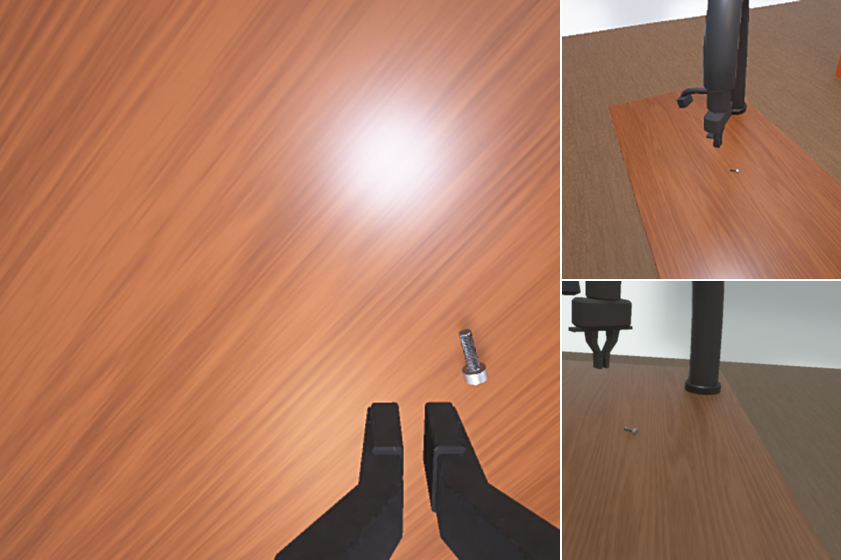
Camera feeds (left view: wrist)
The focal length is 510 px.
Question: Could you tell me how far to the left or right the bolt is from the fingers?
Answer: 4.0 cm right

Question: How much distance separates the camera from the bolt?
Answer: 23.7 cm

